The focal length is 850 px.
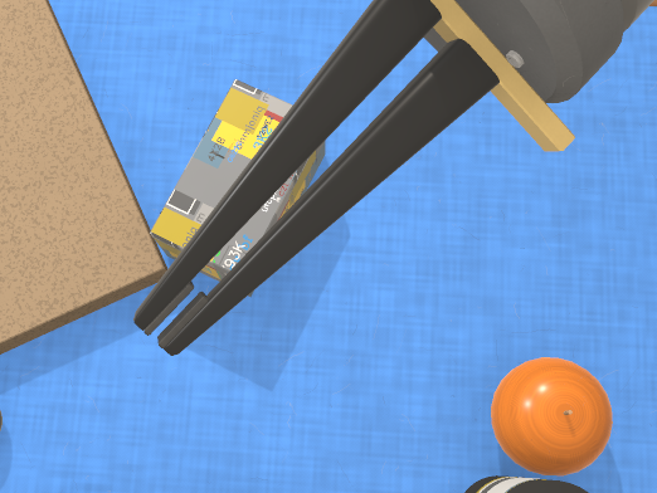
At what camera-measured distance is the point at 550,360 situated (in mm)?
540

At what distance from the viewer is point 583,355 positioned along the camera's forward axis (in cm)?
59.0

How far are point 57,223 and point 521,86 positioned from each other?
0.428 meters

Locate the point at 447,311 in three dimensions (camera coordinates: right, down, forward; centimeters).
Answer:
(8.4, 4.6, 59.7)

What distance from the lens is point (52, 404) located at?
0.579 metres

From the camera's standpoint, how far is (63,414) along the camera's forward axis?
1.895 feet

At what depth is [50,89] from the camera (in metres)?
0.607

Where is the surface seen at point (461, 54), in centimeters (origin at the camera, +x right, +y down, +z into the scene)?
(3.5, -5.0, 22.2)

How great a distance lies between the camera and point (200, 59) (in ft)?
2.112

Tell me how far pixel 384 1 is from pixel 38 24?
47.4 cm

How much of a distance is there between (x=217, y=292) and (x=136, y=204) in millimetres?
389

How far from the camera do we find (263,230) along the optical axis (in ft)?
1.779

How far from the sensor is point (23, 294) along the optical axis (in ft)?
1.870

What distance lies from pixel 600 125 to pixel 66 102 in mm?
391

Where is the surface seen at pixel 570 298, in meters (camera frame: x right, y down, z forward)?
(0.170, 0.037, 0.600)

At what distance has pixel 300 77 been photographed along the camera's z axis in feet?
2.101
